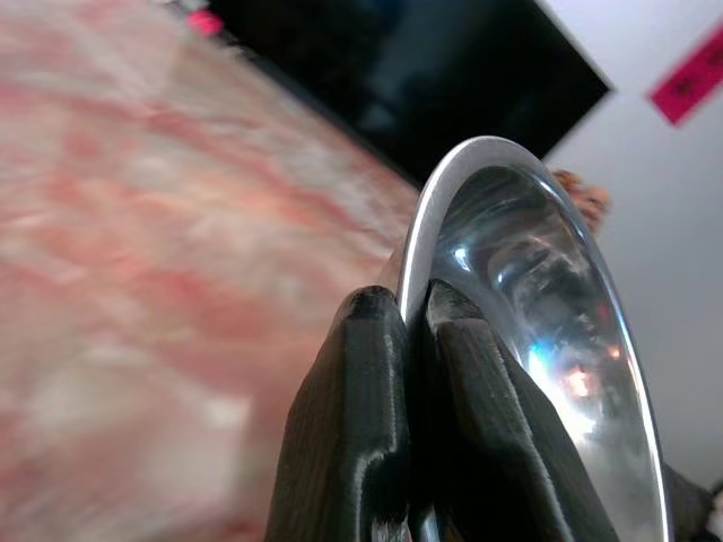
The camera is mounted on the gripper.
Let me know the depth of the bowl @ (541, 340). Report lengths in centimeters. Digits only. 19.2
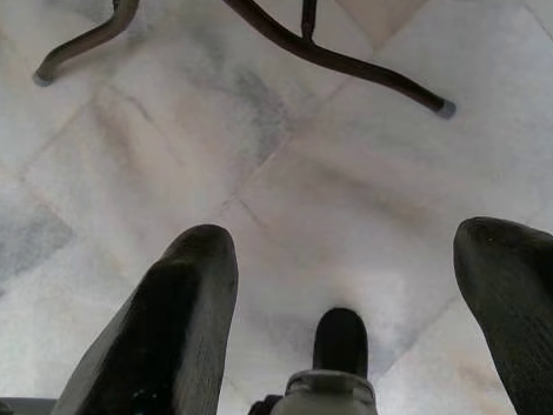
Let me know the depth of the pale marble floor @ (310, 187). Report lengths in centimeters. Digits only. 65.7
